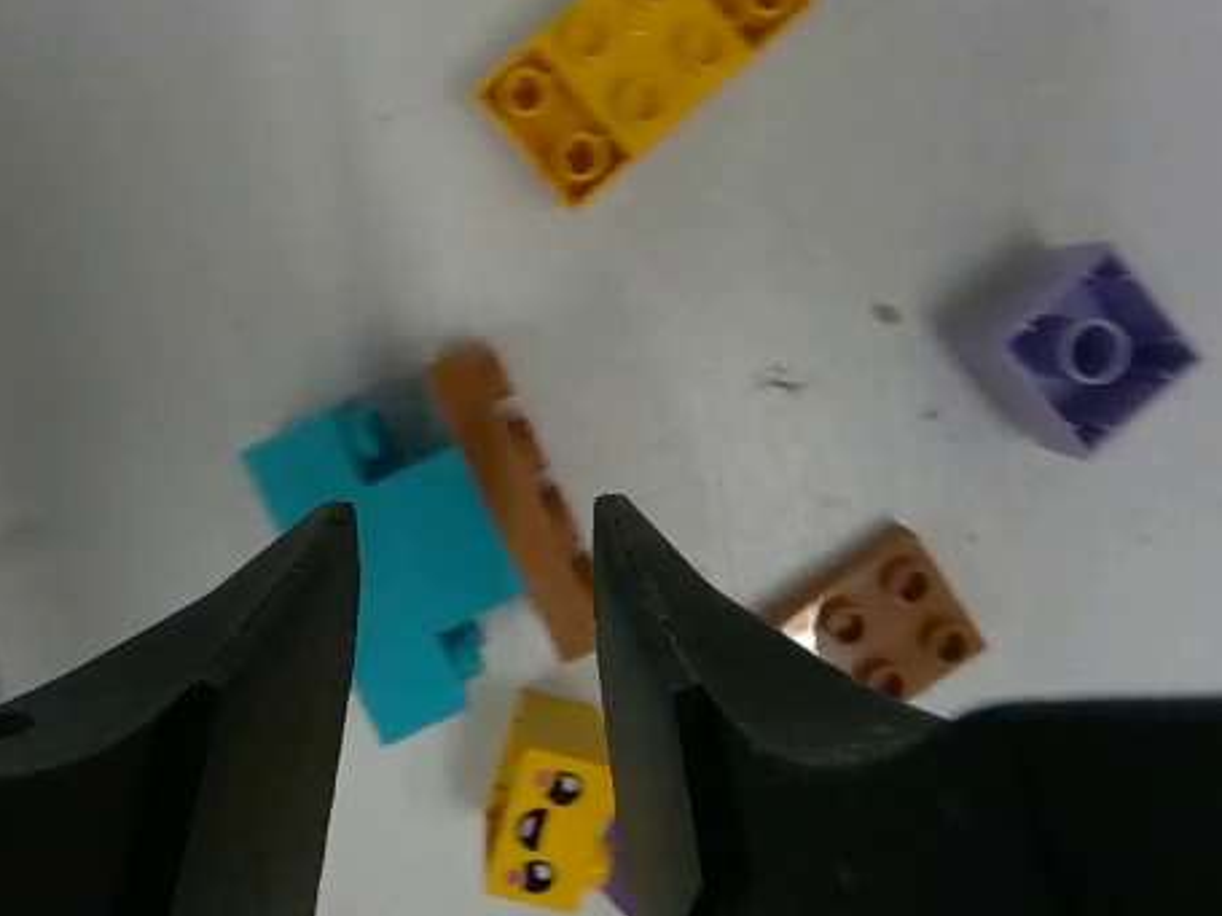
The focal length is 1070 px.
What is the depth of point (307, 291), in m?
0.226
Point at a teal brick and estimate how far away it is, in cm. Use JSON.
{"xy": [404, 554], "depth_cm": 20.1}
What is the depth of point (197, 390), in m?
0.227
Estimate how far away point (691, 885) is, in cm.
6.7
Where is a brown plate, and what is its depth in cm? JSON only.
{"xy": [522, 500], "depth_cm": 20.0}
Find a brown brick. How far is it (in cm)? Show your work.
Location: (890, 605)
Opposite edges: (831, 560), (920, 694)
Span in pixels = √((920 - 831)² + (694 - 560)²) = 161 px
True span ≈ 3.4 cm
Depth = focal length × true span / span in pixels = 1070 × 3.4 / 161 = 22.6 cm
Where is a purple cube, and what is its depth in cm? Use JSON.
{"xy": [1086, 347], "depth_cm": 21.4}
